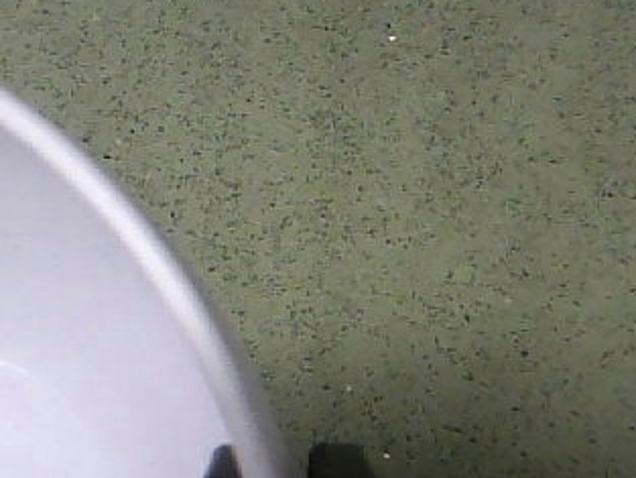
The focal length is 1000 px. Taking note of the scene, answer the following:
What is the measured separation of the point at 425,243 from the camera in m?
0.444

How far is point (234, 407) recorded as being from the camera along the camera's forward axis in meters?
0.107

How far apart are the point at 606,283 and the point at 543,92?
10.2 centimetres

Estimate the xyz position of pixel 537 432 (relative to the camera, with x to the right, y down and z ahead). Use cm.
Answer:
(8.8, 7.7, 40.5)

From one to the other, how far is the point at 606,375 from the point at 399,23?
19.9 cm

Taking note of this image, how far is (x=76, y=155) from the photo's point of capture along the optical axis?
117 mm

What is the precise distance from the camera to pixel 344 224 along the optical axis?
1.466ft

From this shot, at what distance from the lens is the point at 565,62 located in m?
0.492

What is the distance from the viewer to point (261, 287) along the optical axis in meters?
0.432

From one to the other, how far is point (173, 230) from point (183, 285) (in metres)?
0.337

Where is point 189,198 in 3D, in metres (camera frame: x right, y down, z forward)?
(-0.057, -0.018, 0.451)

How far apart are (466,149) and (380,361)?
0.112 metres

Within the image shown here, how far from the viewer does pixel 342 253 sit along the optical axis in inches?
17.34

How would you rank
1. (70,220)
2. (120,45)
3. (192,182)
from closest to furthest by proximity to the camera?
(70,220) < (192,182) < (120,45)

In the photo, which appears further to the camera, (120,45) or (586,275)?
(120,45)

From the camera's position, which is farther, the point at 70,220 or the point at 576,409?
the point at 576,409

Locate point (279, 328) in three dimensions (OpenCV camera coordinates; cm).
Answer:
(-1.6, 3.8, 42.3)

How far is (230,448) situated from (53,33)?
42.4 cm

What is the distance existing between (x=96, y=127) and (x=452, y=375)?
0.199m

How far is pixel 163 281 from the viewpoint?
0.109 metres

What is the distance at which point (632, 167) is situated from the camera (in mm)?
464

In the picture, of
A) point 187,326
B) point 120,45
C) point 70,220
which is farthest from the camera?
point 120,45
